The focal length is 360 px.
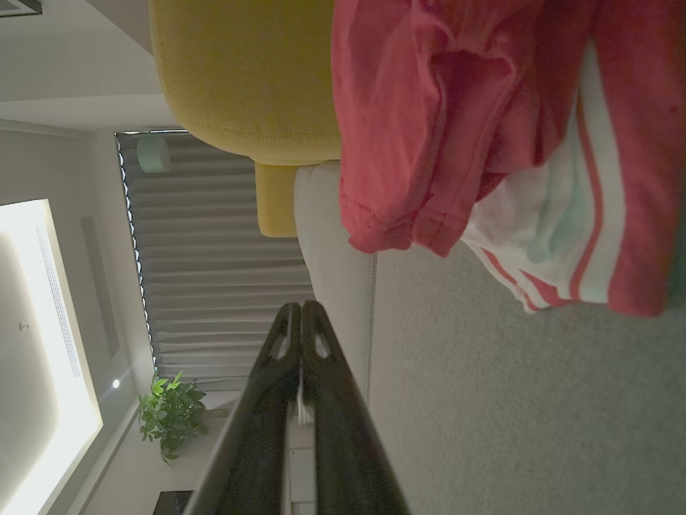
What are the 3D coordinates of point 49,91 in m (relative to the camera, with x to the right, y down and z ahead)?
(-1.381, -0.796, 1.559)

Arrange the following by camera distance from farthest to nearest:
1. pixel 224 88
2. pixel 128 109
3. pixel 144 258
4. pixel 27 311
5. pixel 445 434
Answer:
pixel 144 258
pixel 27 311
pixel 128 109
pixel 224 88
pixel 445 434

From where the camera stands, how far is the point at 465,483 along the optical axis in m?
0.22

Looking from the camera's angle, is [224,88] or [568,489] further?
[224,88]

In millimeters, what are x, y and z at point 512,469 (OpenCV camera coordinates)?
(86, 108, 184)

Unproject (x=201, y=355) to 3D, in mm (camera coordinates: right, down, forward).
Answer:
(-1710, 1186, 4091)

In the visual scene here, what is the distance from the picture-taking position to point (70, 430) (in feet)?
8.92

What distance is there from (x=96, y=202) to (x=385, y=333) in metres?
4.09

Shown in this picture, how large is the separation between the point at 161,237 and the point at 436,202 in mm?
4066

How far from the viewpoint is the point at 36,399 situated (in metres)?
2.36

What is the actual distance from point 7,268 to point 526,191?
316.0cm

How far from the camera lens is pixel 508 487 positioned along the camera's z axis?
0.610 ft

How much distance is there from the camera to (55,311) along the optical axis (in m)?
2.66

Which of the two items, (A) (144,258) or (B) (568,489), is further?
(A) (144,258)

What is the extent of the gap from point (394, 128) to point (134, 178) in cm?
407.0

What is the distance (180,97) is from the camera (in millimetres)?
495

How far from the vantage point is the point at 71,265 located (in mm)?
2962

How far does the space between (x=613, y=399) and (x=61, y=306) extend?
11.709ft

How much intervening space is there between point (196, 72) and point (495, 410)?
51.3cm

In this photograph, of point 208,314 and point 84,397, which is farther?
point 208,314

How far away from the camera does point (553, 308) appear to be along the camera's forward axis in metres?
0.16

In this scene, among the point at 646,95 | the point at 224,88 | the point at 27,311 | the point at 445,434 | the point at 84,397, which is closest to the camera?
the point at 646,95

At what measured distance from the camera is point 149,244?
3690 mm
